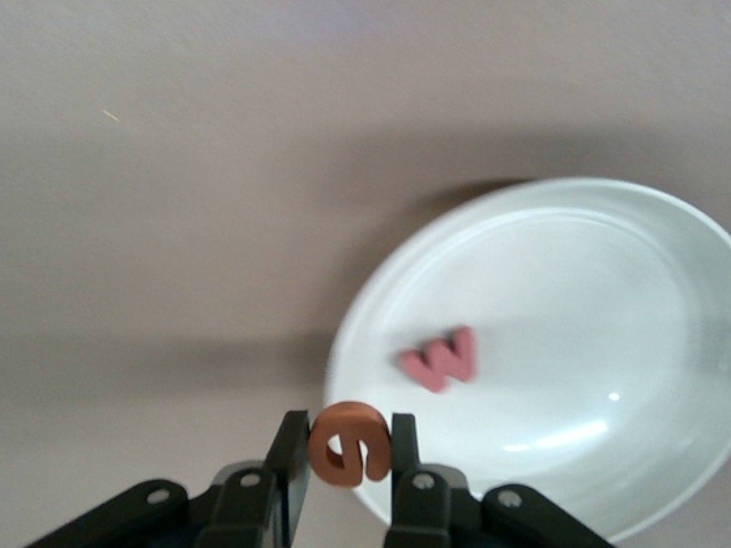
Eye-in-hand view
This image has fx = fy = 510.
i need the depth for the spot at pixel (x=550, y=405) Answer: 0.248 m
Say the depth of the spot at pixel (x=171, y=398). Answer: 0.243 m
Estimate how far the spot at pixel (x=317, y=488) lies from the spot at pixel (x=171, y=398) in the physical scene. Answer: 0.088 m
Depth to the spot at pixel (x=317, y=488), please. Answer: 0.266 m
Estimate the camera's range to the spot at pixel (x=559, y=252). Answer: 0.217 m
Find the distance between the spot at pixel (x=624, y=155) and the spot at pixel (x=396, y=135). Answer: 0.099 m
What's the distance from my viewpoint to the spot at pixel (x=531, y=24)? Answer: 0.190 m
